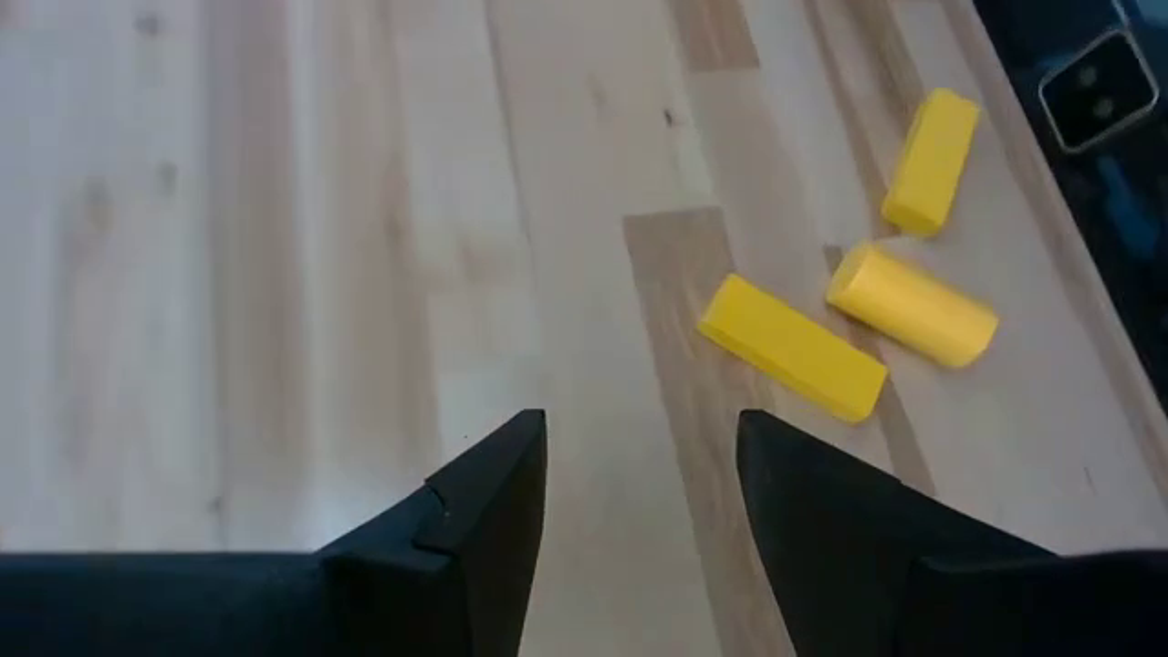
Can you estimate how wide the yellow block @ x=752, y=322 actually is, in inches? 1.1 inches.
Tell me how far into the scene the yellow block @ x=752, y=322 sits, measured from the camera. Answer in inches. 9.3 inches.
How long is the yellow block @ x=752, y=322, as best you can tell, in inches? 2.9 inches.
